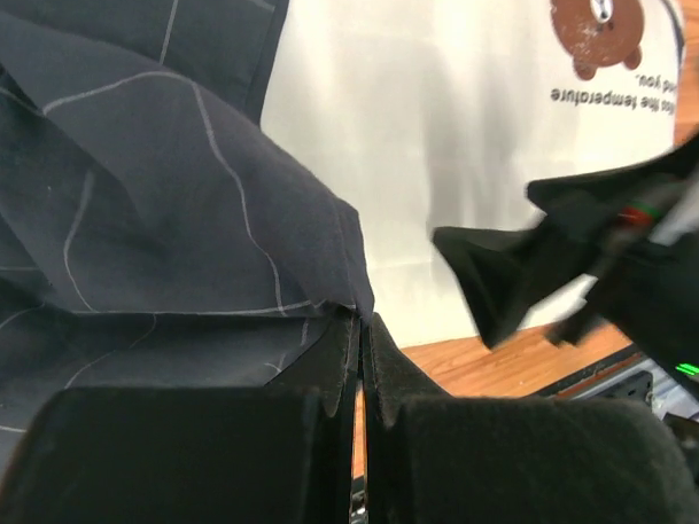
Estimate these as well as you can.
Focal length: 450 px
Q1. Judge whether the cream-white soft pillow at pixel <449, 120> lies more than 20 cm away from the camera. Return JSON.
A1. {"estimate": true}

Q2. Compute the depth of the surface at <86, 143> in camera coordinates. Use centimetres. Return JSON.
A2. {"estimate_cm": 16.7}

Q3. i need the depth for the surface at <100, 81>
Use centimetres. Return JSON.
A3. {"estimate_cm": 16.6}

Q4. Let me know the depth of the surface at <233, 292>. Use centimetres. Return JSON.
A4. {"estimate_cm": 18.2}

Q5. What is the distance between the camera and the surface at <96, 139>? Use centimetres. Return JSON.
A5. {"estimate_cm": 16.7}

